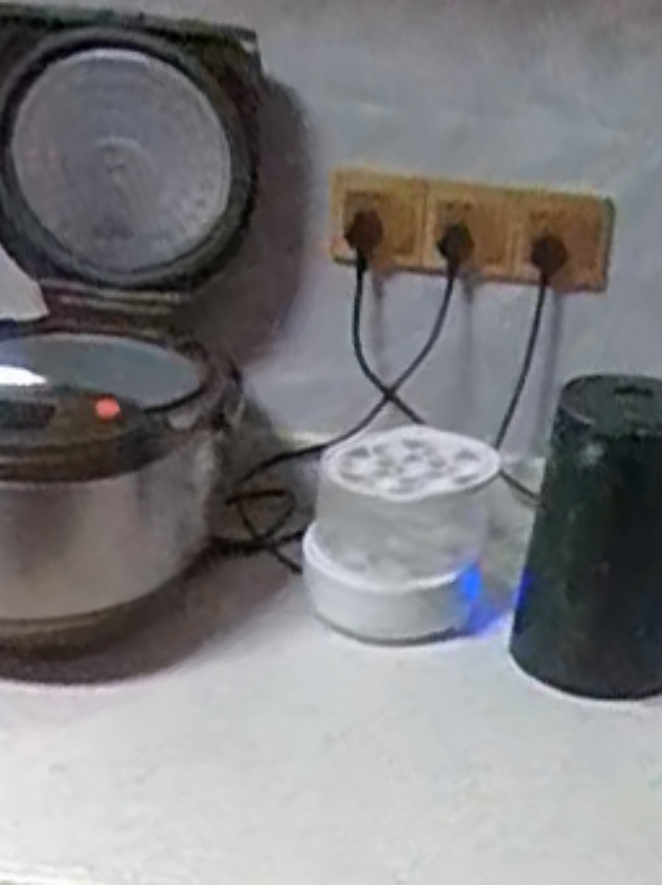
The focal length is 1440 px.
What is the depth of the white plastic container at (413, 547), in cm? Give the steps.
Opposite edges: (401, 425), (401, 645)
True span ≈ 19.3 cm
Apparent span = 645 − 425 = 220 px
Distance from the camera = focal length × true span ÷ apparent span = 1440 × 19.3 ÷ 220 = 126.3 cm
